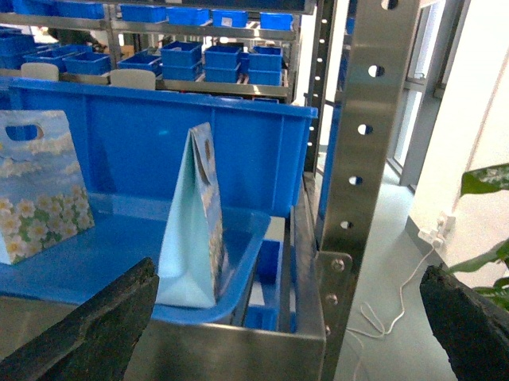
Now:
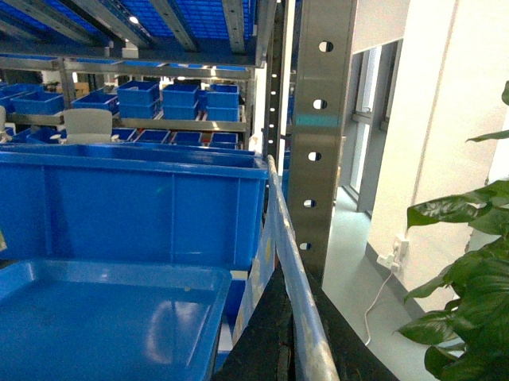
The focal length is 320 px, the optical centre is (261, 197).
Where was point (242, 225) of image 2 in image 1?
[283, 167]
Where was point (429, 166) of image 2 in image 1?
[489, 134]
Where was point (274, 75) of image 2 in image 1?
[324, 21]
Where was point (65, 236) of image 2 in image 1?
[105, 169]
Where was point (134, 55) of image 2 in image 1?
[177, 0]
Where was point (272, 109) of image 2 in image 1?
[319, 59]
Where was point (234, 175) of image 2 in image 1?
[277, 111]
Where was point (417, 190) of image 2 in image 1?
[472, 161]
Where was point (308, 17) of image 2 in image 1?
out of view
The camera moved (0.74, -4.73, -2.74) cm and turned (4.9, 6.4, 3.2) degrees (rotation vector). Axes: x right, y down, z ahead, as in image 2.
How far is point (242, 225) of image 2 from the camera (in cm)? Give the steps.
Same point in image 1: (283, 167)
Lens distortion: small
Corrected for the turn = (283, 167) rotated by (-4.9, -6.4, -3.2) degrees = (246, 194)
Shift in y = 194 - 225 = -31 px
Pixels from centre = 194 - 197 = -3 px
Depth = (focal length · move down - pixels from centre · move ahead) / shift = (320 · (-4.73) - (-3) · (-2.74)) / (-31) = (-1513.6 - 8.22) / (-31) = -1521.82 / (-31) = 49.1 cm
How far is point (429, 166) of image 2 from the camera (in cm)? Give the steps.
Same point in image 1: (489, 134)
Lens distortion: small
Corrected for the turn = (489, 134) rotated by (-4.9, -6.4, -3.2) degrees = (434, 155)
Shift in y = 155 - 166 = -11 px
Pixels from centre = 155 - 197 = -42 px
Depth = (focal length · move down - pixels from centre · move ahead) / shift = (320 · (-4.73) - (-42) · (-2.74)) / (-11) = (-1513.6 - 115.08) / (-11) = -1628.68 / (-11) = 148.1 cm
